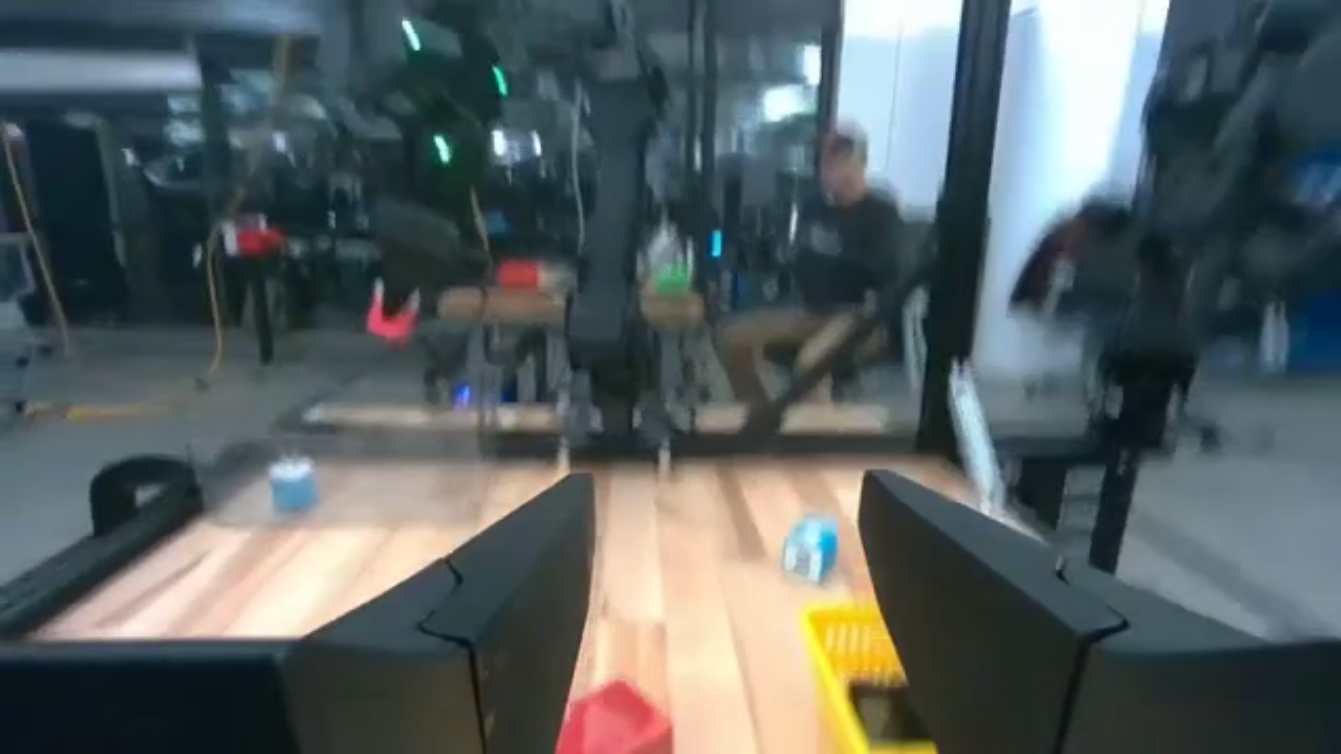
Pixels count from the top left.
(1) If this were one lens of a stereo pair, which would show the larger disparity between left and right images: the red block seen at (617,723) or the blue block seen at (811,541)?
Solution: The red block.
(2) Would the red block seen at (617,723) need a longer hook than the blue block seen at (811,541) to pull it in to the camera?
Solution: No.
